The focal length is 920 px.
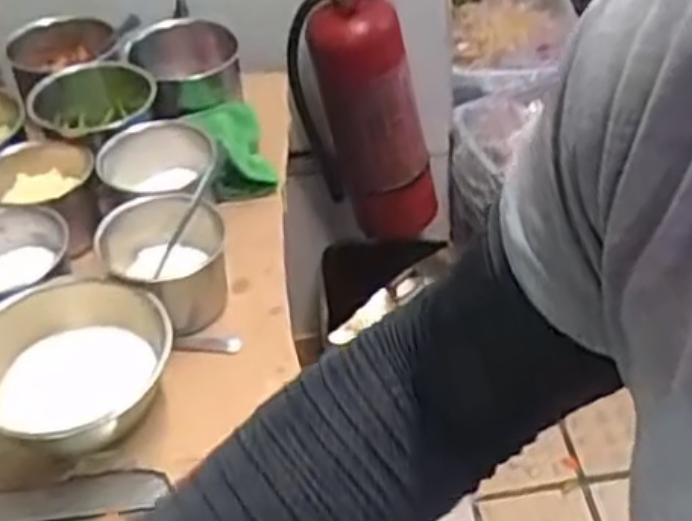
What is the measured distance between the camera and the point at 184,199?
0.900 meters

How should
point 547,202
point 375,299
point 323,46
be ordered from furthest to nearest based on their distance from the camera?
point 375,299, point 323,46, point 547,202

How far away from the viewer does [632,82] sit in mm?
263

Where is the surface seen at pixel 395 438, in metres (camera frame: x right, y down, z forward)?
(0.024, 0.085, 0.448)

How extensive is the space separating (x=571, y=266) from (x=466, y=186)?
1.088 metres

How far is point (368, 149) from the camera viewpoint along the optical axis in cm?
129.5

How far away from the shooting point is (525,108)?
1.521m

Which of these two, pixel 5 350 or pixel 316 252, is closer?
pixel 5 350

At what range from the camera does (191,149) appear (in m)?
0.996

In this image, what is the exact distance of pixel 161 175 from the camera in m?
0.969

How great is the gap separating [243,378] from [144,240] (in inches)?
6.88

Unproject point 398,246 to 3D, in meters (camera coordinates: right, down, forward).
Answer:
(0.090, -0.024, 1.578)

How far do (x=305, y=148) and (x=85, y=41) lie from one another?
0.397m

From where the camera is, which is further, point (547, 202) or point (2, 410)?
point (2, 410)

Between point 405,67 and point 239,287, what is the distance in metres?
0.482

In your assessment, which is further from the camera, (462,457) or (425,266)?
(425,266)

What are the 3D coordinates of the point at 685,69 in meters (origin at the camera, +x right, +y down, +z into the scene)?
(0.093, -0.052, 0.247)

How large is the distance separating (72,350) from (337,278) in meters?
0.788

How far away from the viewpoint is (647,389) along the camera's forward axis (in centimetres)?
29.0

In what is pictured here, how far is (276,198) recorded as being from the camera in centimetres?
99.9

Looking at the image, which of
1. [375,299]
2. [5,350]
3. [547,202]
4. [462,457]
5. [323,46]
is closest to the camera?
[547,202]

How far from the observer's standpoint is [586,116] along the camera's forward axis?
283 mm

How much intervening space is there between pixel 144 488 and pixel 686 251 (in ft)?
1.987
